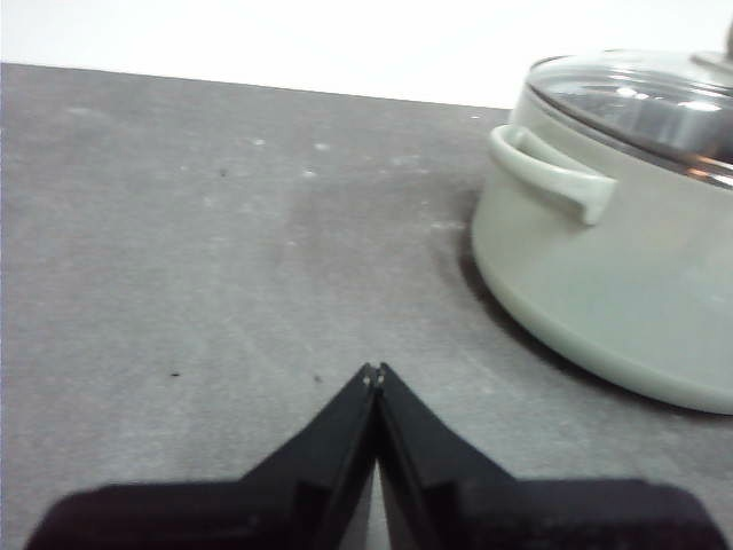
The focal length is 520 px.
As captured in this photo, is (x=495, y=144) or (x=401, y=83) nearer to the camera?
(x=495, y=144)

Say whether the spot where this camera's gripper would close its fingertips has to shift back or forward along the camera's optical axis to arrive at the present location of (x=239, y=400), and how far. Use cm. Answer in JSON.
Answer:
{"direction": "forward", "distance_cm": 13.0}

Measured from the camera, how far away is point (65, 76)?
0.626 metres

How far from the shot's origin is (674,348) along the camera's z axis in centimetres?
25.8

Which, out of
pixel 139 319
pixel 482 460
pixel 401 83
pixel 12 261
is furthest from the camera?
pixel 401 83

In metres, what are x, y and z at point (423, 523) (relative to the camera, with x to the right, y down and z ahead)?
(0.007, 0.035, 0.073)

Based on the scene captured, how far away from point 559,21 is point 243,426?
0.706m

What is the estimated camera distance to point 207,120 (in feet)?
1.859

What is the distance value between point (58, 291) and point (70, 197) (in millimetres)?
120

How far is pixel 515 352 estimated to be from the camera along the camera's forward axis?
321 millimetres

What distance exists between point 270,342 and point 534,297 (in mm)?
153

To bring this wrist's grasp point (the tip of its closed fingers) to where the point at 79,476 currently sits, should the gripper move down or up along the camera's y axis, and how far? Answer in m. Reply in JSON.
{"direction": "down", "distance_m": 0.057}

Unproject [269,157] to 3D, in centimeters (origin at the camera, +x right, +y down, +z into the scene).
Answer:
(-10.3, -11.6, 51.0)

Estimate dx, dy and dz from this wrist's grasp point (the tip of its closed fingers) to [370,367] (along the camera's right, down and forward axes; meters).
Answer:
(-0.001, -0.003, 0.003)

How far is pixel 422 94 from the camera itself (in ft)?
2.463

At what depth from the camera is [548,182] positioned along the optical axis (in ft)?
0.818

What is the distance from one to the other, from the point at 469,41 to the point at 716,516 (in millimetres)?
642

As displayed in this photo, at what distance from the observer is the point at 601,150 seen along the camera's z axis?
247 millimetres

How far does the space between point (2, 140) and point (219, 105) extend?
0.734 feet

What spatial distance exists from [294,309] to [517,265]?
0.453 feet

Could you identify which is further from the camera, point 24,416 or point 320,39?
point 320,39

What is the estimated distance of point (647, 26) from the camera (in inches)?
29.20

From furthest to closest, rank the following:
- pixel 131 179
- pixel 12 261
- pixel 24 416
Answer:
pixel 131 179 → pixel 12 261 → pixel 24 416

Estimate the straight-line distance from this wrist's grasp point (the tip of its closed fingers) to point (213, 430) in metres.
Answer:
0.144

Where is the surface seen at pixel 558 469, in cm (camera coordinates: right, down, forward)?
(8.9, 9.5, 25.5)

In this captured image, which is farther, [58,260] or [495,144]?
[58,260]

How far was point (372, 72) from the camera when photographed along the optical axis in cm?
72.2
